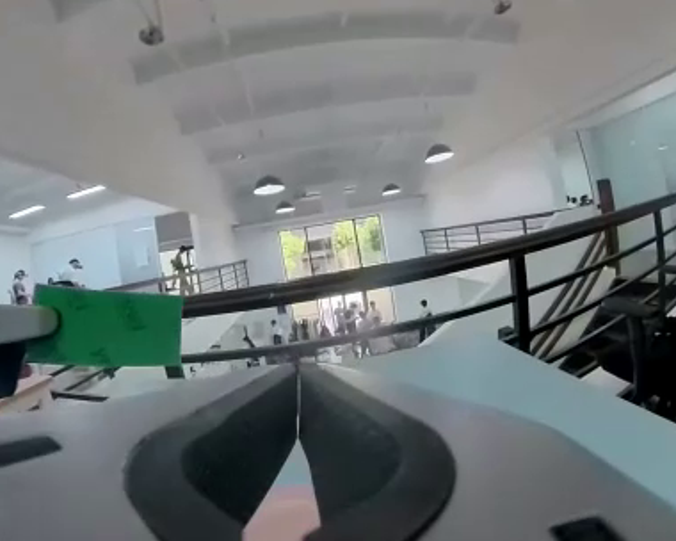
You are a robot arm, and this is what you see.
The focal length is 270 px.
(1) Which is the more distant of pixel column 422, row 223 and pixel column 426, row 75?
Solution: pixel column 422, row 223
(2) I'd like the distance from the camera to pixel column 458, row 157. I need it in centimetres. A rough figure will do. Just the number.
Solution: 542
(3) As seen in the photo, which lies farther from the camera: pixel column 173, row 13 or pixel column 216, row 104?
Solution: pixel column 216, row 104
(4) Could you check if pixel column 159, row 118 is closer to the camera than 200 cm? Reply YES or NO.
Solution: NO
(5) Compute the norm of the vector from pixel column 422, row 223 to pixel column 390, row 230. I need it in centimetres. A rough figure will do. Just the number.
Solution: 100
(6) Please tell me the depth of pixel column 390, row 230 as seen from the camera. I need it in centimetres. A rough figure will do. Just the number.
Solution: 737
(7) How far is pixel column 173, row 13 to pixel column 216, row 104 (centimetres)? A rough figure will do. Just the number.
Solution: 178
